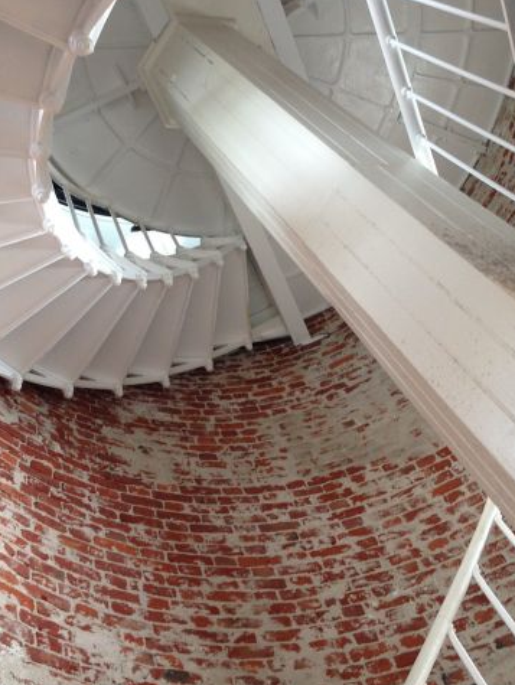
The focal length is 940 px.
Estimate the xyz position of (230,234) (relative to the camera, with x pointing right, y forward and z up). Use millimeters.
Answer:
(-190, 6591, 755)

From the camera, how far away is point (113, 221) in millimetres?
6595

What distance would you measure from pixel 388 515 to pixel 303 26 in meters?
3.10

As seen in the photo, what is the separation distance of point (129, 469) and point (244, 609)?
1129mm

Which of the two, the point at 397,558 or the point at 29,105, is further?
the point at 397,558

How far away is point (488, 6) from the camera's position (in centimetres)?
593

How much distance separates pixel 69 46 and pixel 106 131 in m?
2.58

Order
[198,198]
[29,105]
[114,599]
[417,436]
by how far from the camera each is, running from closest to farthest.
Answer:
[29,105] → [114,599] → [417,436] → [198,198]

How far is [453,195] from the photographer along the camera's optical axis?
2.84 m

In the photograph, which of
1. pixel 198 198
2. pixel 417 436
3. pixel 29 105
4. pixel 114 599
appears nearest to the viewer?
pixel 29 105

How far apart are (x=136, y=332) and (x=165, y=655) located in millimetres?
2060

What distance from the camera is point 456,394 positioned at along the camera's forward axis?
2.17 metres

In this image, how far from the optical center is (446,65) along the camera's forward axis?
2.98 meters

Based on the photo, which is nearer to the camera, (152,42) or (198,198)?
(152,42)

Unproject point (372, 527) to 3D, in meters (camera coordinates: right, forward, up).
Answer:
(0.63, 5.10, -1.01)

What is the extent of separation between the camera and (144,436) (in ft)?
18.9

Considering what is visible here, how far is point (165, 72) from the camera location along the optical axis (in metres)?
4.99

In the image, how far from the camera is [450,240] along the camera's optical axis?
8.05 ft

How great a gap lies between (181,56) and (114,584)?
269 cm

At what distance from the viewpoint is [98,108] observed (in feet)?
19.8

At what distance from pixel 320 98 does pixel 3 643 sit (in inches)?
102

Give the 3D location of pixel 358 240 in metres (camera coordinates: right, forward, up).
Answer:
(0.30, 2.76, 0.30)

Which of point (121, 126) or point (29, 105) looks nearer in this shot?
point (29, 105)
